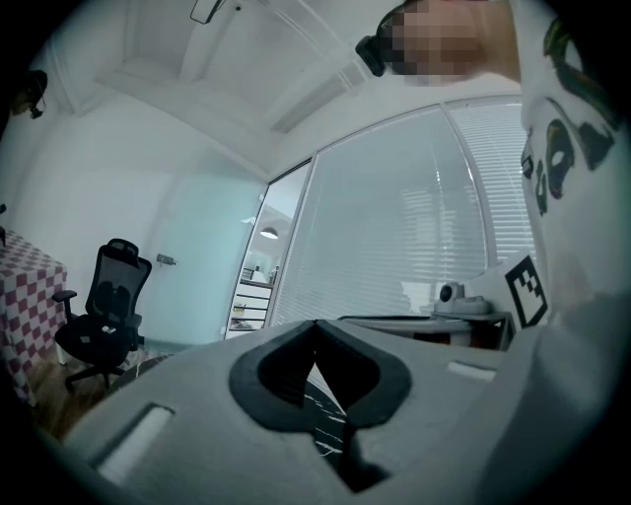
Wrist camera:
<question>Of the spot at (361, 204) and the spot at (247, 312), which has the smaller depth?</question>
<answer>spot at (361, 204)</answer>
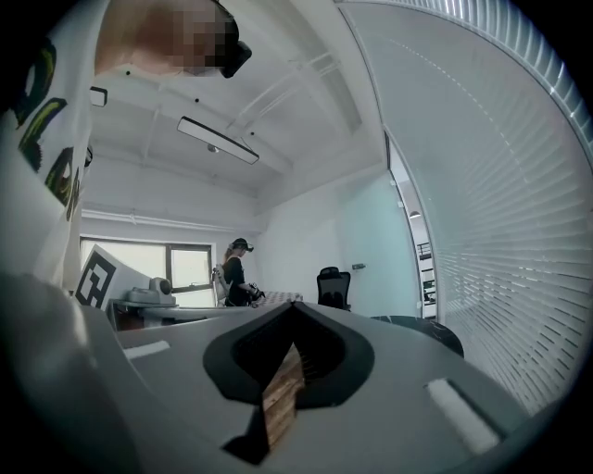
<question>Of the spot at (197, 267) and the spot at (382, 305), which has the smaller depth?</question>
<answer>spot at (382, 305)</answer>
